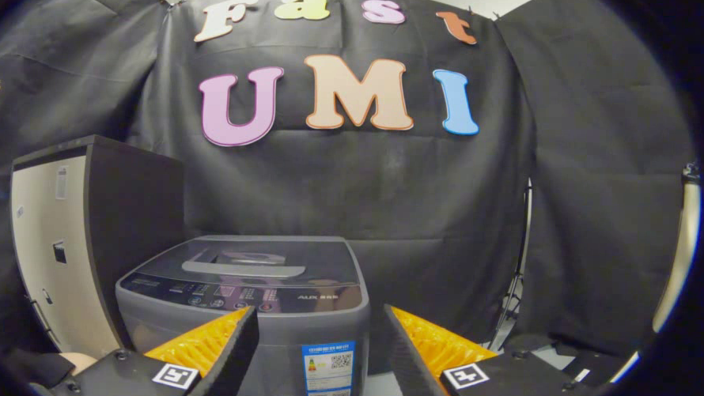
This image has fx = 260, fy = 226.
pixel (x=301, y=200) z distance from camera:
76 centimetres.
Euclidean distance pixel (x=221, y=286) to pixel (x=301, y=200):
48 centimetres.
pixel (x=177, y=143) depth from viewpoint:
74 centimetres.
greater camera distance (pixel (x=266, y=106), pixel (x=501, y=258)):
Pixel (x=501, y=258).
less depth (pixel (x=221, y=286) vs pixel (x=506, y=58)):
Pixel (x=221, y=286).
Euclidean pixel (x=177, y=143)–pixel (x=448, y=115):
95 centimetres.
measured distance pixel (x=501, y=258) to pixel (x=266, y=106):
104 centimetres.
